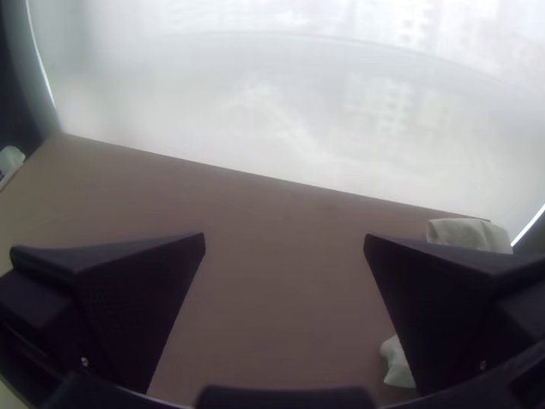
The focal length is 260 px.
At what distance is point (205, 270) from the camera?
0.343 meters

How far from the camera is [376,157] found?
0.531 m

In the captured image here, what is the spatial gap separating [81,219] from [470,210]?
0.889 metres

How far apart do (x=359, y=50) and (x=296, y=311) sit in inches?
17.52

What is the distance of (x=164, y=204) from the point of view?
0.424 meters

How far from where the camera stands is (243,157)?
0.651 m

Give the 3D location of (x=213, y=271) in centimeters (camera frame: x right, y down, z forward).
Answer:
(-8.1, 9.3, 34.2)

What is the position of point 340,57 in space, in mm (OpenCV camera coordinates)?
(126, -275, 421)

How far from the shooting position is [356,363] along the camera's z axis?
0.825 ft

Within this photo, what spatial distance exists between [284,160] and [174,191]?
28.1 cm

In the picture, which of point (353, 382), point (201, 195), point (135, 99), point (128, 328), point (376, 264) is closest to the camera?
point (128, 328)

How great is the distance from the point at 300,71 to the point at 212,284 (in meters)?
0.418

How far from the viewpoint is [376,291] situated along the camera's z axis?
309 millimetres

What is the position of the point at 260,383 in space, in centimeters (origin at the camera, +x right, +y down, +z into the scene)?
(-1.6, 20.5, 24.4)

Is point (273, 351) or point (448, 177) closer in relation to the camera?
point (273, 351)

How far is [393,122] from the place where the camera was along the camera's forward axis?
1.533ft

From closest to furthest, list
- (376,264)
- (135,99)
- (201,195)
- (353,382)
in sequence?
(376,264)
(353,382)
(201,195)
(135,99)

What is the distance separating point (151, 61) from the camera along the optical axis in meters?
0.545

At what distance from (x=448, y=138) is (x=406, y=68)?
0.178 meters

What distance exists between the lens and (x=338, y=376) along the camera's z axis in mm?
243

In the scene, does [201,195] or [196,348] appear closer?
[196,348]

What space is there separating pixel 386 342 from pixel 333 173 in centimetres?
41.3
